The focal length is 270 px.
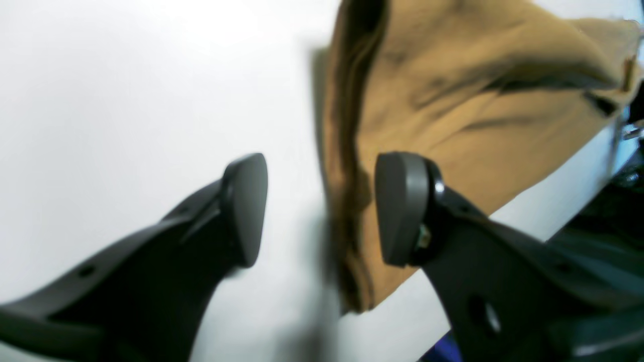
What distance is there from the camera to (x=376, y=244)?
0.494 feet

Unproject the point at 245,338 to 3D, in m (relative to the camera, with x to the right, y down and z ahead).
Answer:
(-0.037, 0.070, 0.124)

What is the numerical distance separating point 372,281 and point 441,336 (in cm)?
12.6

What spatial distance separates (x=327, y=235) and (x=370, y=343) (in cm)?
9.2

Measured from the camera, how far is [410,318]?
7.70 inches

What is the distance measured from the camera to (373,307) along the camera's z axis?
0.163 metres

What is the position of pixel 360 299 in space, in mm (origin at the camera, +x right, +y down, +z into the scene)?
(19, 66, 155)

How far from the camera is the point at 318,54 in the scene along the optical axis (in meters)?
0.113

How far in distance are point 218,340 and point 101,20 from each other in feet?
0.399

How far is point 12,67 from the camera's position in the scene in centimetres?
6.8

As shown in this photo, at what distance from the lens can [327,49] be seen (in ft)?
0.379

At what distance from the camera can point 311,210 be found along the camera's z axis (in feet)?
0.421

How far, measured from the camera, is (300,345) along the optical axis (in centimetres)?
14.3

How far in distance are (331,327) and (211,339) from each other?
6.7 cm

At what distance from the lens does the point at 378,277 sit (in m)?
0.158

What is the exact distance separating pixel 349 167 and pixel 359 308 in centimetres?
8.5

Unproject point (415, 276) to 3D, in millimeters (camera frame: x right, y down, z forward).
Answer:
(60, 63, 185)

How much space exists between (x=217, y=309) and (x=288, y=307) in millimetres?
34
